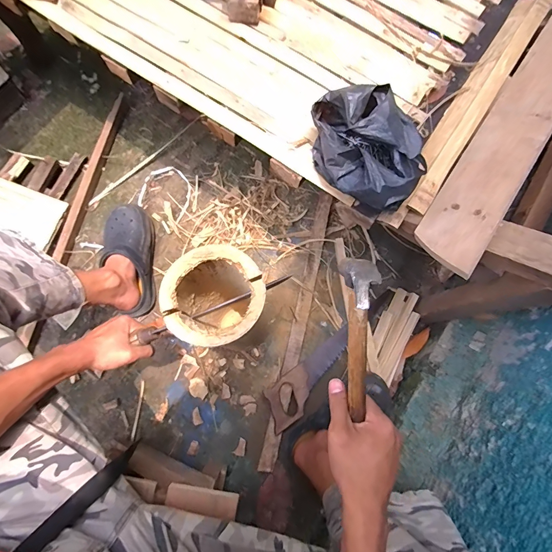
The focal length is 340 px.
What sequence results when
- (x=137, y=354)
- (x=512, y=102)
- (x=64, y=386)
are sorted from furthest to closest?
(x=64, y=386)
(x=512, y=102)
(x=137, y=354)

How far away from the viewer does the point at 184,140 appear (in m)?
0.970

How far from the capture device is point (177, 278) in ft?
1.357

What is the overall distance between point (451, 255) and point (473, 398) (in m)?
0.353

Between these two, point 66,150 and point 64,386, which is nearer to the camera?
point 64,386

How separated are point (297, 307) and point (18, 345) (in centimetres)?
55.5

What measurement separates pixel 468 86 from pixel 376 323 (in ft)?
1.749

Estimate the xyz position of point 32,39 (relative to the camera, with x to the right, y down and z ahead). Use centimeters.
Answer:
(-73.1, -70.9, 102.9)

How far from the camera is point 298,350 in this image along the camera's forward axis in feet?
2.705

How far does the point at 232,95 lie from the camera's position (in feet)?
2.050

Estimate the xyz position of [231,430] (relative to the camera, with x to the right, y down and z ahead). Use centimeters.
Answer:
(-10.4, 36.2, 79.9)

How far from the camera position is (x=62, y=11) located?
684 millimetres

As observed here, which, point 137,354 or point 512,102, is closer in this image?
point 137,354

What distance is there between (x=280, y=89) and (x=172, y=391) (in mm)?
696

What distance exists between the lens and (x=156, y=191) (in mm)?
948

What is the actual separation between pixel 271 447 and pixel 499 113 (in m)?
0.795

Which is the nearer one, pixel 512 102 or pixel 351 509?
pixel 351 509

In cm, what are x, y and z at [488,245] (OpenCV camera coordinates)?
(31.4, -4.4, 50.8)

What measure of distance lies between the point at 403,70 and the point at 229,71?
1.074 feet

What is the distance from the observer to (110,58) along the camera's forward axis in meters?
0.670

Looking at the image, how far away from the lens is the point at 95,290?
0.700 metres

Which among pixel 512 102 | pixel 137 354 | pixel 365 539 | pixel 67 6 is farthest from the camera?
pixel 67 6

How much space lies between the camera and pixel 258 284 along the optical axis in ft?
1.355
